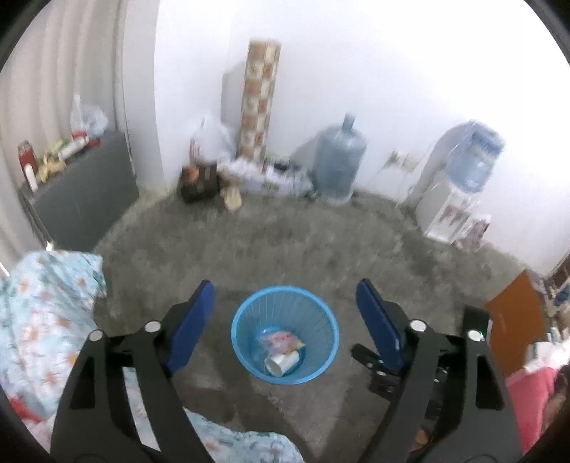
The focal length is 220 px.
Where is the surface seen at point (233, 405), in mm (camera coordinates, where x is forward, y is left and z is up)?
(475, 152, -523)

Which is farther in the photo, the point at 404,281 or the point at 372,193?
the point at 372,193

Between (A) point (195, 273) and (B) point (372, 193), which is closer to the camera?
(A) point (195, 273)

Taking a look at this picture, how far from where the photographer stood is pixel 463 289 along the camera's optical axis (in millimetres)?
891

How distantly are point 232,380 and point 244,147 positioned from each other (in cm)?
116.8

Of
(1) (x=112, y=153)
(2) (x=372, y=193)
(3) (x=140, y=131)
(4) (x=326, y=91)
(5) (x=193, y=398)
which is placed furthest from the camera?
(2) (x=372, y=193)

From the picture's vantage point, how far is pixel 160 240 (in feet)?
2.846

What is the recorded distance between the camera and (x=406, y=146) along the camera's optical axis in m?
1.106

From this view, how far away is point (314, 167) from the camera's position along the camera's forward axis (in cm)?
124.6

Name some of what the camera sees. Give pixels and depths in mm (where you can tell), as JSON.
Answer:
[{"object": "clear red-printed wrapper", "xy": [280, 338]}, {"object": "flowered cloth", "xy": [42, 320]}, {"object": "bare grey floor", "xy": [285, 242], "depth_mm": 973}, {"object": "dispenser", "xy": [459, 192], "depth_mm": 911}, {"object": "white cup", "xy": [281, 363], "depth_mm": 529}]

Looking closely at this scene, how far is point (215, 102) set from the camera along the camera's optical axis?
120.3cm

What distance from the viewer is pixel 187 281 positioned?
0.757 m

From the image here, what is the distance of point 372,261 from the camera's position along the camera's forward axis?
96.1 centimetres

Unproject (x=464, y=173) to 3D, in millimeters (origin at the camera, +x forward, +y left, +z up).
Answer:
(864, -967, 292)

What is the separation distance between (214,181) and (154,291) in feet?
1.964

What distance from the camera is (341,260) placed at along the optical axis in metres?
0.944

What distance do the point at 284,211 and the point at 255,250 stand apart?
0.300 metres

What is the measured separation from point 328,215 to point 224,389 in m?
0.949
